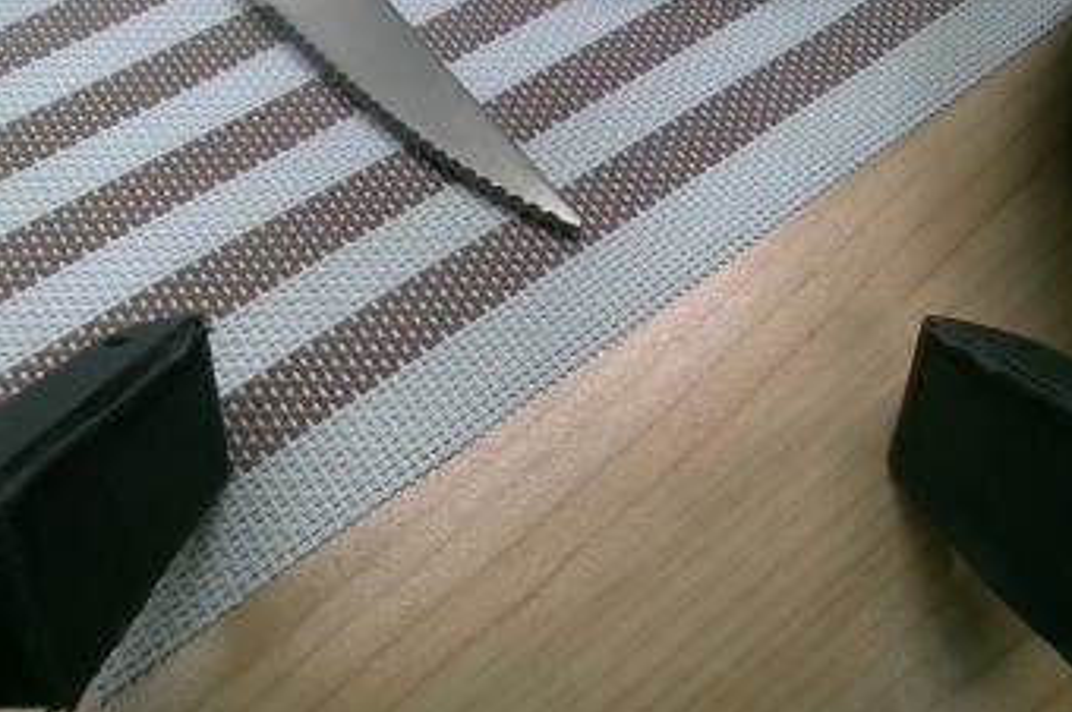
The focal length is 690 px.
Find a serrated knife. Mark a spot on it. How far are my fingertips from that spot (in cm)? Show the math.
Where the fingertips would meet: pixel (575, 389), depth ~ 11.2 cm
Serrated knife: pixel (398, 89), depth ~ 11.7 cm
Forward = object depth - fingertip depth = 11.7 - 11.2 = 0.5 cm
Right of the fingertips ~ -3.0 cm
Down from the fingertips ~ -5.1 cm
Total distance = sqrt(forward**2 + right**2 + down**2) = sqrt(0.5**2 + (-3.0)**2 + (-5.1)**2) = 5.9 cm
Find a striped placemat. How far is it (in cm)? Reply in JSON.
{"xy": [134, 178], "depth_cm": 11.3}
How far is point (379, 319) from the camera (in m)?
0.103
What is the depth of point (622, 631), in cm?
8.6
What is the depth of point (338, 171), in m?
0.114
